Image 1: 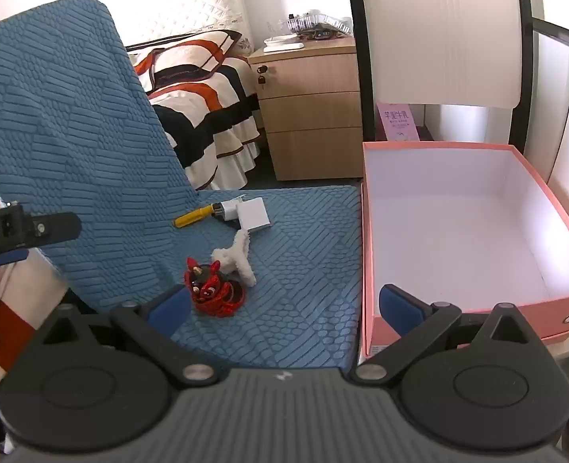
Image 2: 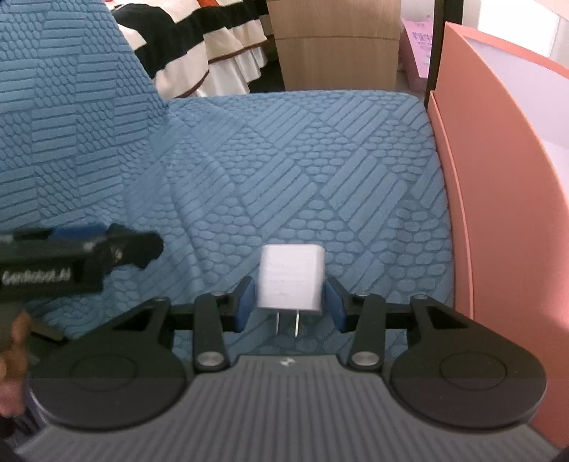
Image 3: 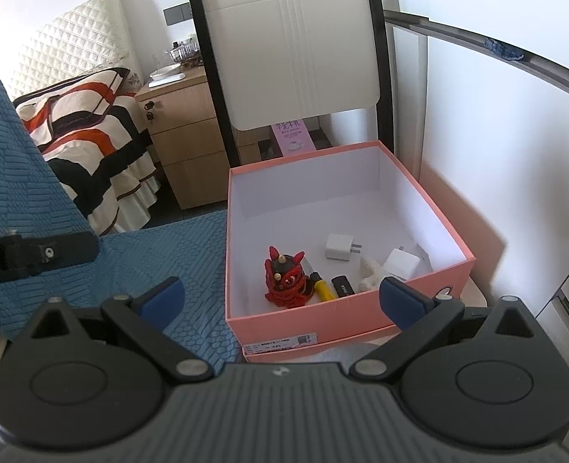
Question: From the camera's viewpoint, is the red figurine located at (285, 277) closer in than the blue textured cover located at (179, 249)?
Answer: Yep.

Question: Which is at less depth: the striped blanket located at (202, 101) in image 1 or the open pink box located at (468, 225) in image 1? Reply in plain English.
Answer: Between the open pink box located at (468, 225) in image 1 and the striped blanket located at (202, 101) in image 1, the nearer to the camera turns out to be the open pink box.

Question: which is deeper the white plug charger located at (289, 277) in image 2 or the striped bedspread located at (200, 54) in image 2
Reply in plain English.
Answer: Of the white plug charger located at (289, 277) in image 2 and the striped bedspread located at (200, 54) in image 2, the camera is farther from the striped bedspread.

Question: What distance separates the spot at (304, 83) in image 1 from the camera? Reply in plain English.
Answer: The depth of the spot at (304, 83) in image 1 is 946 mm.

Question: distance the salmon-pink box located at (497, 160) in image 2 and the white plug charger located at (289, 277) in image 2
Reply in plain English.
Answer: The distance of the salmon-pink box located at (497, 160) in image 2 from the white plug charger located at (289, 277) in image 2 is about 139 mm.

